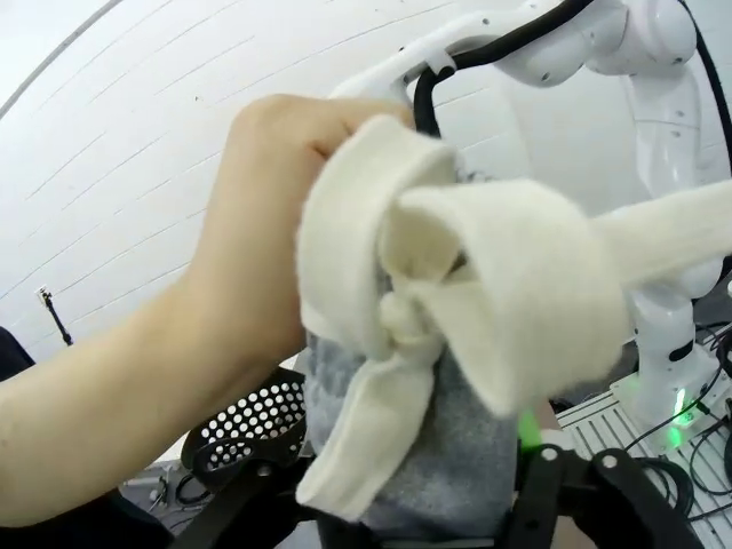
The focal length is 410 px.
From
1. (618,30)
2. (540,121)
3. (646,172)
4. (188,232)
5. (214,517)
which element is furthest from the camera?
(188,232)

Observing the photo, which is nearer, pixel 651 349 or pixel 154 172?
pixel 651 349

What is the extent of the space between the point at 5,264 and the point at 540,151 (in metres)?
2.833

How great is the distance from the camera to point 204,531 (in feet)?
0.267

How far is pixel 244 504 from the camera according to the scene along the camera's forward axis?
0.293 ft

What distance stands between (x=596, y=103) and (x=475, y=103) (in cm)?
52.1

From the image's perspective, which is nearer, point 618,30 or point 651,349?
point 618,30

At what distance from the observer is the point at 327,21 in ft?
4.543

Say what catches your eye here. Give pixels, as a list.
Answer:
- drawstring (480,276)

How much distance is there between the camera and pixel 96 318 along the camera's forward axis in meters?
1.859

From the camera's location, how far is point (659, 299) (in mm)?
533

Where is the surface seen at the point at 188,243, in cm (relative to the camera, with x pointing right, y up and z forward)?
(-76.0, 15.8, 168.7)

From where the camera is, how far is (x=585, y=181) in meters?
1.491

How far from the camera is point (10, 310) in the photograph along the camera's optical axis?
6.135 feet

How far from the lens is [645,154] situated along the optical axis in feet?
1.709

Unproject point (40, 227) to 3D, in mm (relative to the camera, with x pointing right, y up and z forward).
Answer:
(-1685, 273, 1685)

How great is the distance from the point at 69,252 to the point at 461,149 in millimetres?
1918

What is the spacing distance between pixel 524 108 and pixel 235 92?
1131 millimetres
